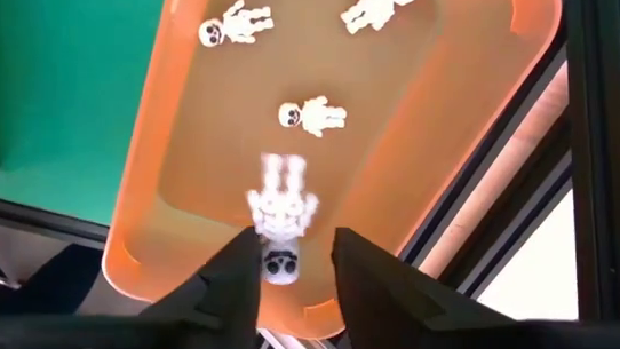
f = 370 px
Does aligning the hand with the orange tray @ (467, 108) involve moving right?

yes

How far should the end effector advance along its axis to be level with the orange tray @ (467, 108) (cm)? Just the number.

6.0

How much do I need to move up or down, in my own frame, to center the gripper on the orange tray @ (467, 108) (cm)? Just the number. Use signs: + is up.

+2.9

